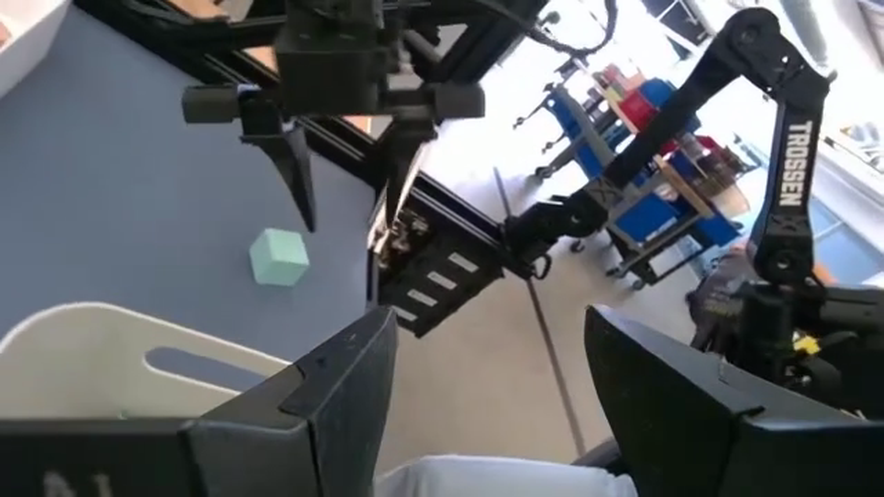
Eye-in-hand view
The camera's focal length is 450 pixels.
Along the gripper's pointing direction, the light teal cube lies ahead of the fingertips by 20.2 cm.
The arm's lateral step to align the jaws with the light teal cube is 13.0 cm to the left.
